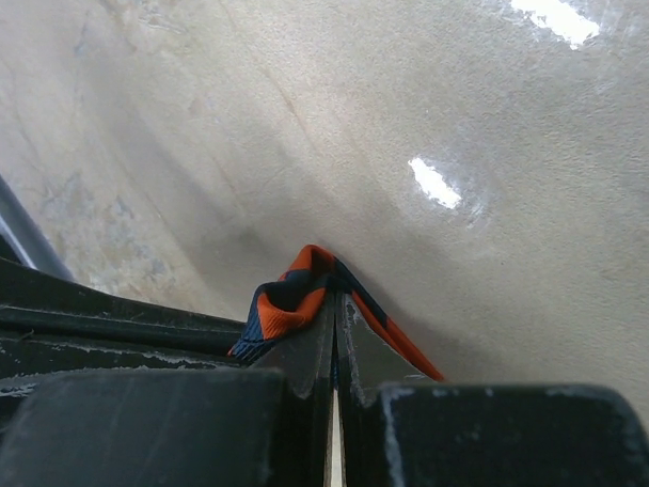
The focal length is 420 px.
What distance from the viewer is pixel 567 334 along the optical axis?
115 mm

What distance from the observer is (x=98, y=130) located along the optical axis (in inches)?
8.76

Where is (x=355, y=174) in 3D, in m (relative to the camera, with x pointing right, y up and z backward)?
(0.011, 0.023, -0.143)

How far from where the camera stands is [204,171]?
184 millimetres

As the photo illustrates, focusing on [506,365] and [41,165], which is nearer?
[506,365]

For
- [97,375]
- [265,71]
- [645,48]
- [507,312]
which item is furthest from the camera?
[265,71]

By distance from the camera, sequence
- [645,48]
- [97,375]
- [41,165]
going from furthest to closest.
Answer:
[41,165]
[645,48]
[97,375]

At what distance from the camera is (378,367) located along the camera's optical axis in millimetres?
82

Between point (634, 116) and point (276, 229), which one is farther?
point (276, 229)

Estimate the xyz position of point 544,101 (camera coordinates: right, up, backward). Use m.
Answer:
(0.057, 0.037, -0.107)

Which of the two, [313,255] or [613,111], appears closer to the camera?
[613,111]

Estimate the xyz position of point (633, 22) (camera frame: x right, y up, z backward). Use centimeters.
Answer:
(7.1, 5.1, -9.4)

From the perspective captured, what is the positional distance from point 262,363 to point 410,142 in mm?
81

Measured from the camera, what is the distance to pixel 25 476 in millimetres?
29

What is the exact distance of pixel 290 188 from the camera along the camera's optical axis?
159mm

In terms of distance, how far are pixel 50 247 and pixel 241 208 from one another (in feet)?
0.60

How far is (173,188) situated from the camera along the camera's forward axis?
0.20m

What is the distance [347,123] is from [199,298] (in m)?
0.11

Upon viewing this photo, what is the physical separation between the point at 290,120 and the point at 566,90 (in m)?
0.09

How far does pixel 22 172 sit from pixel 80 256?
76 mm

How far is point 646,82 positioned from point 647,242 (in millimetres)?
38

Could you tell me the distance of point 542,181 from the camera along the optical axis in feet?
0.36

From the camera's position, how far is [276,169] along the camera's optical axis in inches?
6.35
